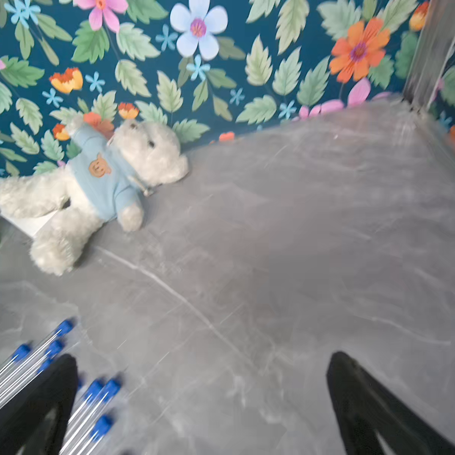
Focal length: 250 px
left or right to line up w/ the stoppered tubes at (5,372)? To center on the stoppered tubes at (5,372), the arm must translate left.
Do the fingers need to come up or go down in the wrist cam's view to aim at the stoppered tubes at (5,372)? In the camera picture, the jaws need to travel toward the stoppered tubes at (5,372) by going down.
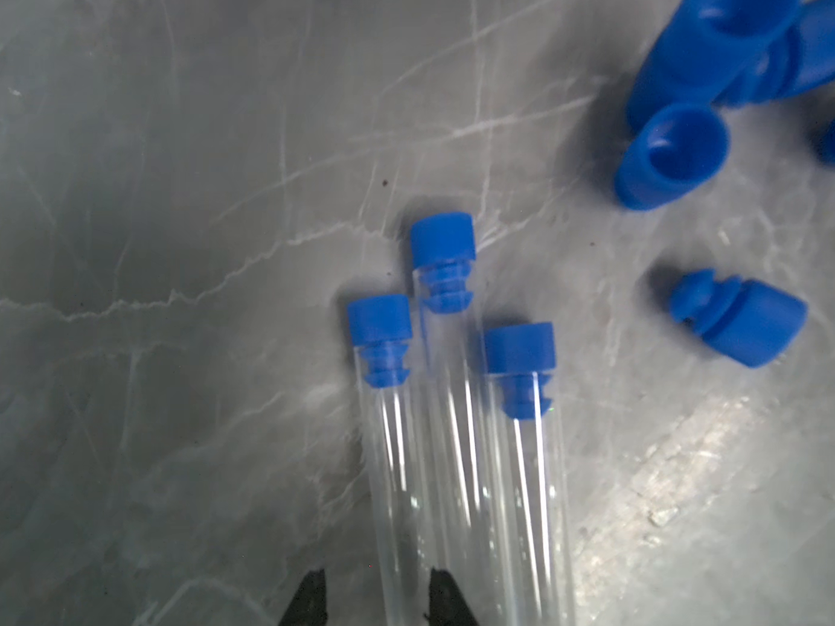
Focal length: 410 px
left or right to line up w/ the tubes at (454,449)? To center on the tubes at (454,449), the arm must translate right.
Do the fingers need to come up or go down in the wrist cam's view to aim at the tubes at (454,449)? In the camera picture, the jaws need to travel toward the tubes at (454,449) by going up.
